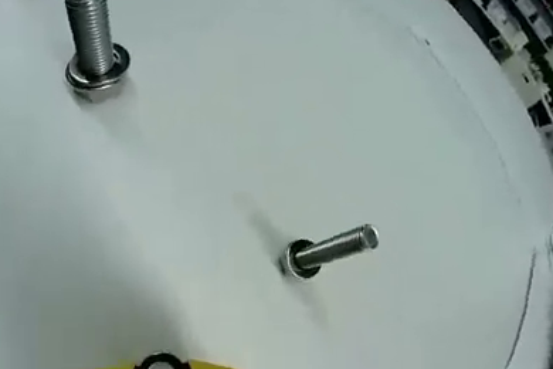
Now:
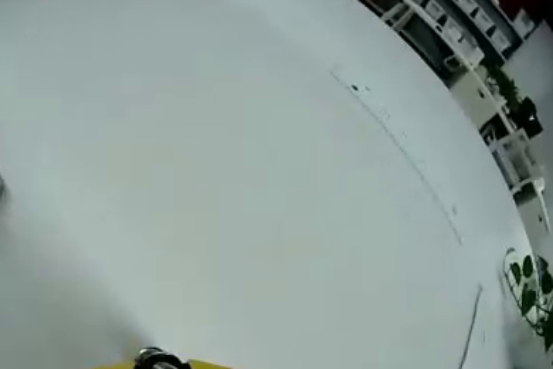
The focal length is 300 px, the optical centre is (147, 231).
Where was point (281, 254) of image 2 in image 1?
[398, 172]
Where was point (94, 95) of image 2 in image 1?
[207, 9]
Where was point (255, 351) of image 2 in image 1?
[388, 263]
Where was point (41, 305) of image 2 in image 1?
[181, 198]
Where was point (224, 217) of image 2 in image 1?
[350, 129]
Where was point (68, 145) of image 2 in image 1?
[192, 46]
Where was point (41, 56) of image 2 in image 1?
out of view
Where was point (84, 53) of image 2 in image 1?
out of view
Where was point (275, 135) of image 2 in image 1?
[375, 68]
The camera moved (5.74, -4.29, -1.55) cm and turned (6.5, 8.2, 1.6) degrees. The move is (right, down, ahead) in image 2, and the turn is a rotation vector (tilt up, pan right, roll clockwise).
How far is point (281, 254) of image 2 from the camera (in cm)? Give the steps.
Same point in image 1: (398, 172)
Lens distortion: too large to triangulate
Depth ≈ 19.5 cm
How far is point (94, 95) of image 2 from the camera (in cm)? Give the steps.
Same point in image 1: (207, 9)
Lens distortion: too large to triangulate
Depth ≈ 22.3 cm
